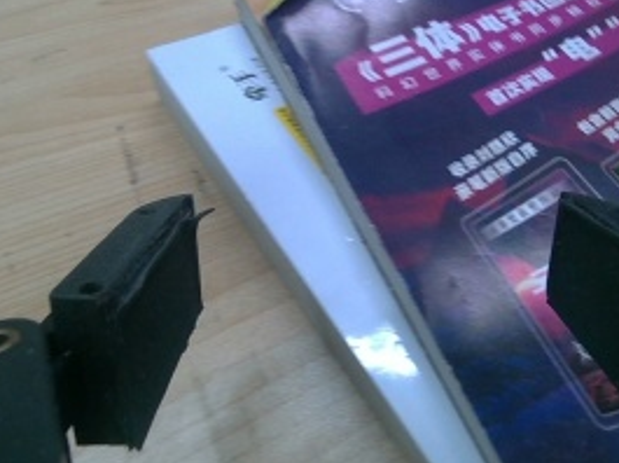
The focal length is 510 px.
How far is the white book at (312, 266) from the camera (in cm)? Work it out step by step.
Actual size ≈ 2.5 cm
Endpoints: (286, 282), (361, 239)
Size in pixels = √((361 - 286)² + (282 - 239)²) = 86 px
Depth = focal length · actual size / size in pixels = 510 · 2.5 / 86 = 14.8 cm
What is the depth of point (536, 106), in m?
0.160
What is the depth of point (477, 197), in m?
0.140
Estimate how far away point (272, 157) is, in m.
0.155
